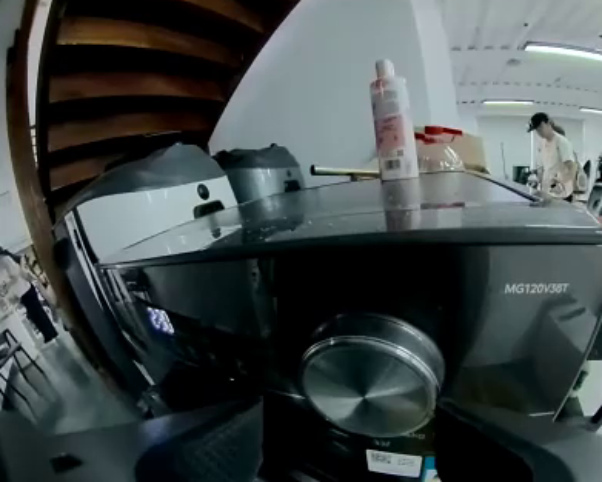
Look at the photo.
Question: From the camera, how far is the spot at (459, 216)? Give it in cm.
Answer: 10.1 centimetres

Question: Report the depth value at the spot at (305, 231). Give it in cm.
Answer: 11.3 centimetres

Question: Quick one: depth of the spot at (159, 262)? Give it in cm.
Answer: 16.4 centimetres

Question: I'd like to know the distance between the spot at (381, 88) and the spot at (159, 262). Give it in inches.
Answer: 16.4 inches

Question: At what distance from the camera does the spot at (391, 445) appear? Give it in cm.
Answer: 10.1 centimetres

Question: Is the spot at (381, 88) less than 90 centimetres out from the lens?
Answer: yes

